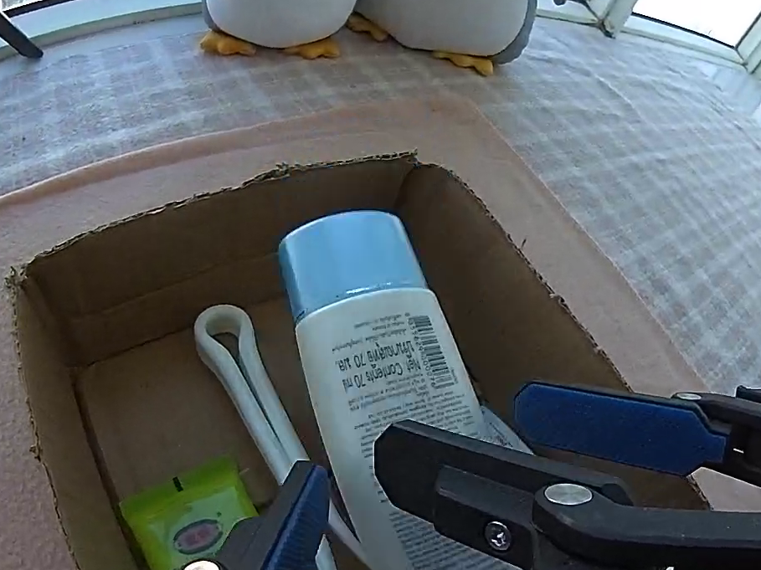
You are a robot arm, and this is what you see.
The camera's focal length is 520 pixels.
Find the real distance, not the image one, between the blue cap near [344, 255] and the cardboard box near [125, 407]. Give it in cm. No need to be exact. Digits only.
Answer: 11
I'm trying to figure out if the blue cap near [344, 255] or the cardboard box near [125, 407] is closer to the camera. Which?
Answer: blue cap
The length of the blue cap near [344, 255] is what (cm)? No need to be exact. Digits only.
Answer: 4
